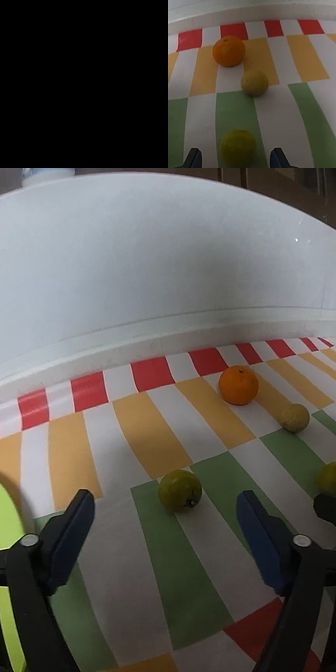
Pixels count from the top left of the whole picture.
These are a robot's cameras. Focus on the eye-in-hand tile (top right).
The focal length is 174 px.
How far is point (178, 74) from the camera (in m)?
0.224
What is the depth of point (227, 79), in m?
0.203
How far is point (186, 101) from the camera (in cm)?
18.9
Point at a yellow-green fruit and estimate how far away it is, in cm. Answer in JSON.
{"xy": [237, 147], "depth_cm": 12.1}
